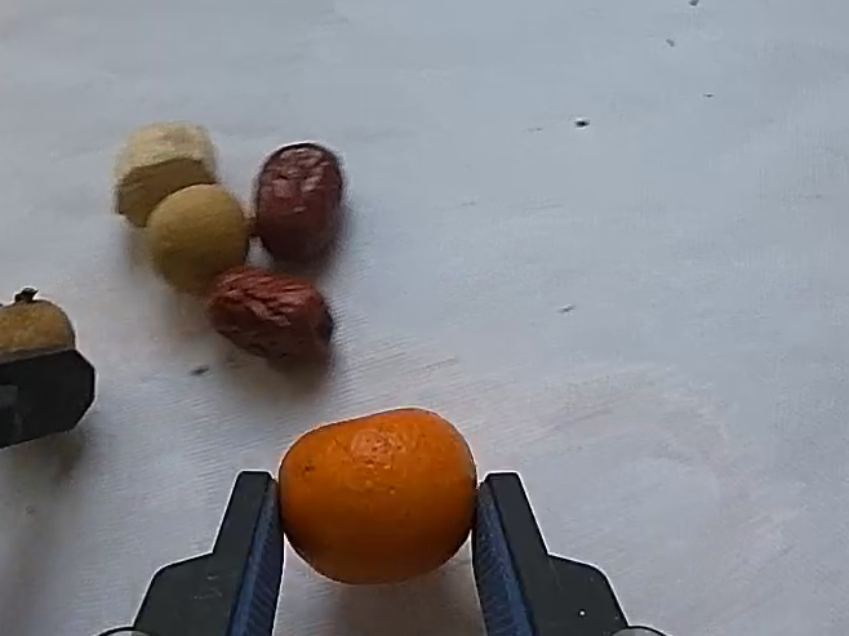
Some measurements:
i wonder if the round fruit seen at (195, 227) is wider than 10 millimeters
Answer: yes
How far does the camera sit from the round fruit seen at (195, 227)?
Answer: I'd estimate 168 millimeters.
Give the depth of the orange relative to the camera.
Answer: I'd say 109 millimeters.
